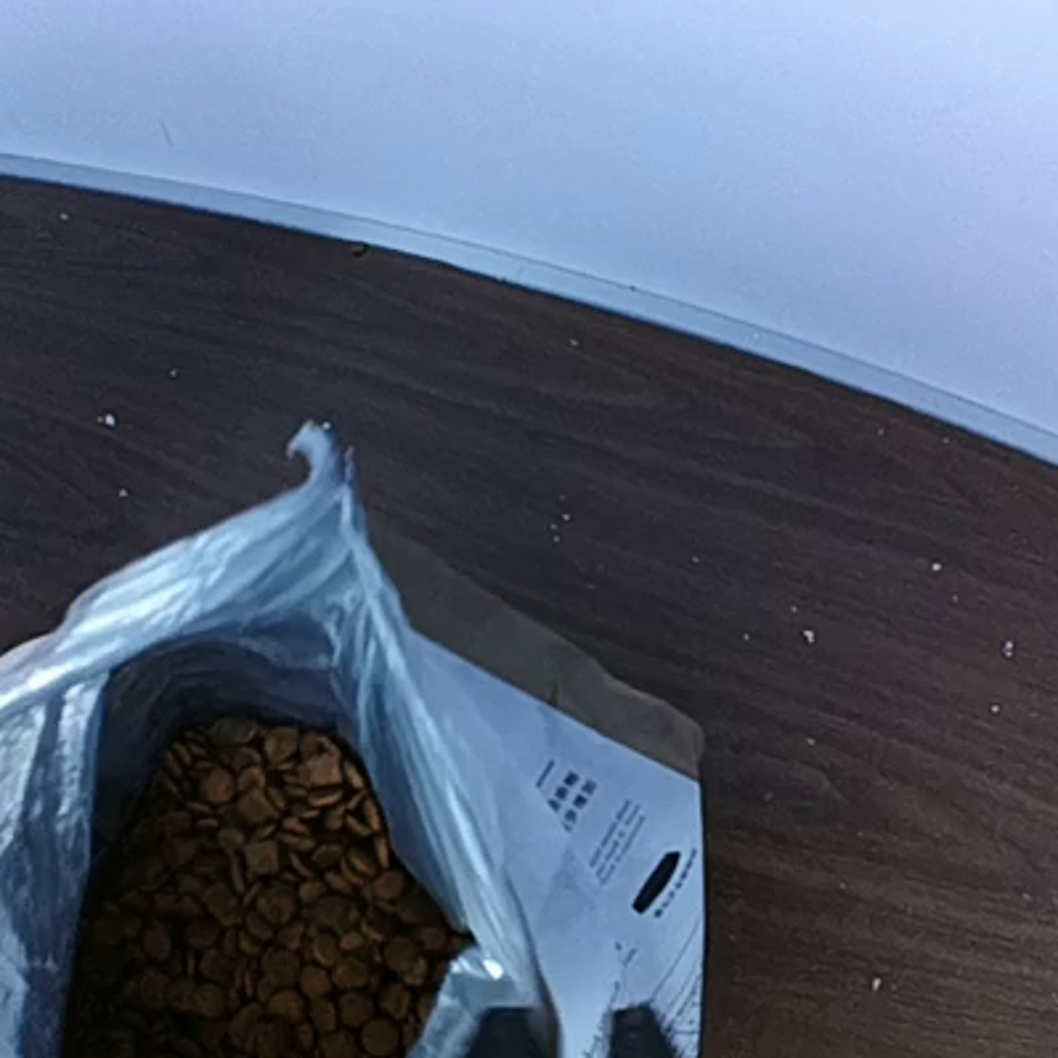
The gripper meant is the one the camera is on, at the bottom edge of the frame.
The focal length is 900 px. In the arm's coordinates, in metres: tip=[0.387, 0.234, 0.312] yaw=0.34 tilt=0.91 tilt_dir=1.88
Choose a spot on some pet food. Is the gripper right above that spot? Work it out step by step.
Pet food: pixel (239, 953)
Going straight down, the gripper lands at: (549, 1019)
Error right in the picture: about -0.072 m
Error up in the picture: about 0.014 m
Picture right, in the arm's axes = (cos(yaw), sin(yaw)) = (cos(0.34), sin(0.34)) = (0.943, 0.333)
Picture up, in the arm's axes = (-sin(yaw), cos(yaw)) = (-0.333, 0.943)
Move = error right * picture right + error up * picture up = -0.072 * (0.943, 0.333) + 0.014 * (-0.333, 0.943) = (-0.073, -0.011) m
New position = tip + move = (0.387, 0.234) + (-0.073, -0.011) = (0.314, 0.223) m
Distance to move = sqrt((-0.073)^2 + (-0.011)^2) = 0.074 m
Lined up (within 0.02 m)? 0.074 >= 0.02, so no
